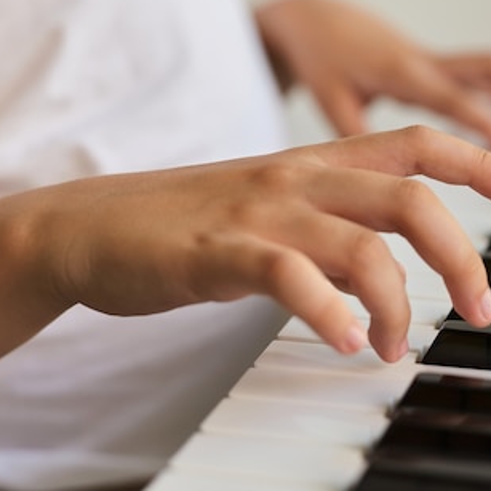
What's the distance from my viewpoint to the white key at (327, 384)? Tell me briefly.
The z-distance from the camera to the white key at (327, 384) is 18.2 inches.
